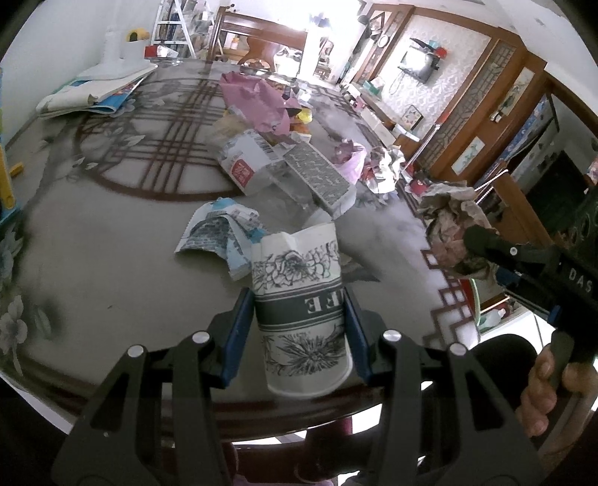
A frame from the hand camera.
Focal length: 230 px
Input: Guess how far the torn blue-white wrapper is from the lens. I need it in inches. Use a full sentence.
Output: The distance between the camera and the torn blue-white wrapper comes out to 7.3 inches.
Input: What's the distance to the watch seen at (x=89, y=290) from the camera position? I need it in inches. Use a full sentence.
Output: I can't see the watch here.
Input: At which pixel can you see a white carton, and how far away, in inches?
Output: (x=247, y=165), 8.5 inches
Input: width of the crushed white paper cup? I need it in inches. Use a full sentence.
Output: The width of the crushed white paper cup is 1.7 inches.
